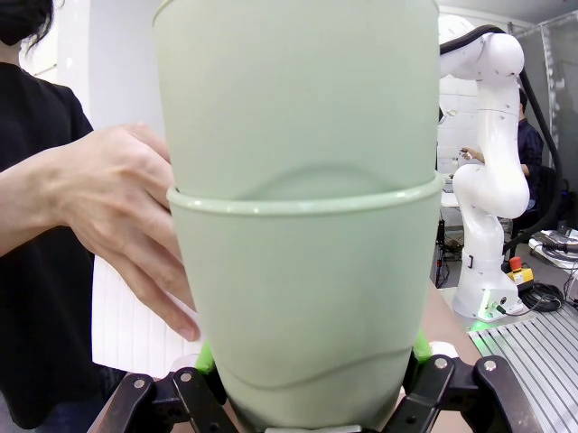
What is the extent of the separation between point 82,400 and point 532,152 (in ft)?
9.70

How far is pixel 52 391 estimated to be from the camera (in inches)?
16.24

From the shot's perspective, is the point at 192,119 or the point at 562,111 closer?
the point at 192,119

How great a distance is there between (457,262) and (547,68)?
2.38 metres

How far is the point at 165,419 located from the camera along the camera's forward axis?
0.293 feet

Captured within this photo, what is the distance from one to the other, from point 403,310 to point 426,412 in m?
0.03

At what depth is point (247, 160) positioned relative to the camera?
6.6 centimetres

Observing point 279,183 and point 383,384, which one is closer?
point 279,183

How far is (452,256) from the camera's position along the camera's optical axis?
311.0 centimetres

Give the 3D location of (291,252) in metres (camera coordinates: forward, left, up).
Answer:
(0.069, 0.000, -0.006)

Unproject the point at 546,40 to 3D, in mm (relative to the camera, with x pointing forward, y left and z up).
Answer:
(2275, -2709, 1928)

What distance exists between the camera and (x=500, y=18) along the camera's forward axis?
2.81 meters

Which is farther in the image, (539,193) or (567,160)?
(567,160)

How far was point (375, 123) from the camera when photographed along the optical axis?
2.49 inches

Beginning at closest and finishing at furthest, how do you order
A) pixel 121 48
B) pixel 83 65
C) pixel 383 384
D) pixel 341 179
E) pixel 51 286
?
pixel 341 179 < pixel 383 384 < pixel 51 286 < pixel 83 65 < pixel 121 48

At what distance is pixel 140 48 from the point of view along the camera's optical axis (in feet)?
6.47

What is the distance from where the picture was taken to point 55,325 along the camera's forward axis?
1.444ft

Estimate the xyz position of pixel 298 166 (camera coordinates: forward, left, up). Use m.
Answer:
(0.065, -0.002, 0.011)

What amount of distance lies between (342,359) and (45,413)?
24.55 inches

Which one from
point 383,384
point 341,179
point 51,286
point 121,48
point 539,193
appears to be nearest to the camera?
point 341,179

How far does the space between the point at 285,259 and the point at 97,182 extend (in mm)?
181

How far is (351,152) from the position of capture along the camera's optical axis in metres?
0.06

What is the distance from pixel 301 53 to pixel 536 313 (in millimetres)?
1015
